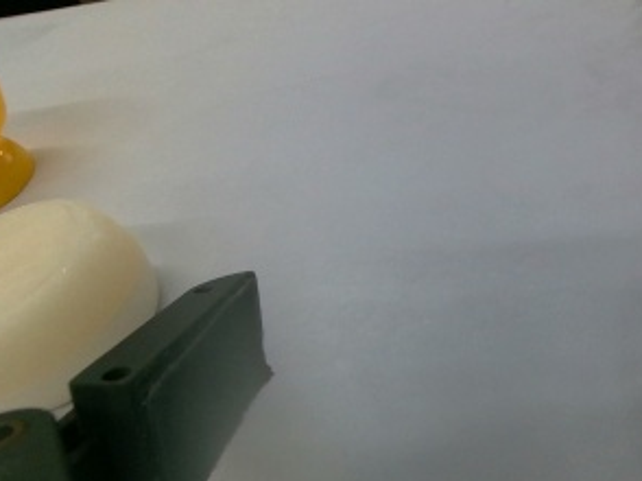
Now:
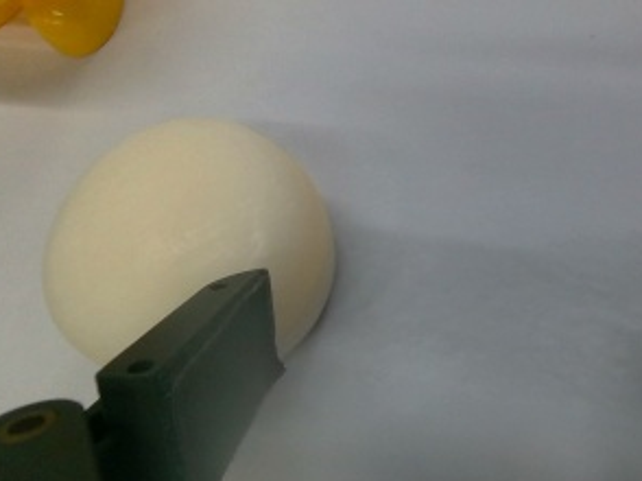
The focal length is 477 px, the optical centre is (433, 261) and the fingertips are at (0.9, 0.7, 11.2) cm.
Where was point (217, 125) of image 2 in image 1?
[77, 208]
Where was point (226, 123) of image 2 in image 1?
[86, 209]
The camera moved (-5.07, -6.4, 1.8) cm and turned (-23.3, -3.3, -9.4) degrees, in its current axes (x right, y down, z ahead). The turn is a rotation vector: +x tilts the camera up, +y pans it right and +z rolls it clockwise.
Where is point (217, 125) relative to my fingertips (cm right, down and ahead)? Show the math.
Same point in image 1: (77, 208)
Lens distortion: small
With the camera's turn undone = (77, 208) rotated by (23.3, 3.3, 9.4) degrees = (95, -70)
Shift in y = -70 - 125 = -195 px
Pixels from centre = -70 - 261 = -331 px
Depth = (focal length * move down - pixels from centre * move ahead) / shift = (477 * (-6.4) - (-331) * 1.8) / (-195) = (-3052.8 - (-595.8)) / (-195) = -2457 / (-195) = 12.6 cm
Right of the camera = (x - centre x) * depth / focal length = (217 - 433) * 12.6 / 477 = -5.7 cm
Down from the camera = (y - centre y) * depth / focal length = (125 - 261) * 12.6 / 477 = -3.6 cm
From the fingertips = (right, down, depth) - fingertips = (-5.7, -3.6, 12.6) - (0.9, 0.7, 11.2) = (-6.6, -4.3, 1.4) cm
Between the fingers? no
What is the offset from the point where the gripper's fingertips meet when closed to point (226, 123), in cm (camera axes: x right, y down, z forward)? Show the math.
Same point in image 1: (86, 209)
Lens distortion: small
With the camera's turn undone = (86, 209) rotated by (23.3, 3.3, 9.4) degrees = (105, -67)
Shift in y = -67 - 123 = -190 px
Pixels from centre = -67 - 261 = -328 px
Depth = (focal length * move down - pixels from centre * move ahead) / shift = (477 * (-6.4) - (-328) * 1.8) / (-190) = (-3052.8 - (-590.4)) / (-190) = -2462.4 / (-190) = 13.0 cm
Right of the camera = (x - centre x) * depth / focal length = (226 - 433) * 13.0 / 477 = -5.6 cm
Down from the camera = (y - centre y) * depth / focal length = (123 - 261) * 13.0 / 477 = -3.8 cm
From the fingertips = (right, down, depth) - fingertips = (-5.6, -3.8, 13.0) - (0.9, 0.7, 11.2) = (-6.5, -4.5, 1.8) cm
Between the fingers? no
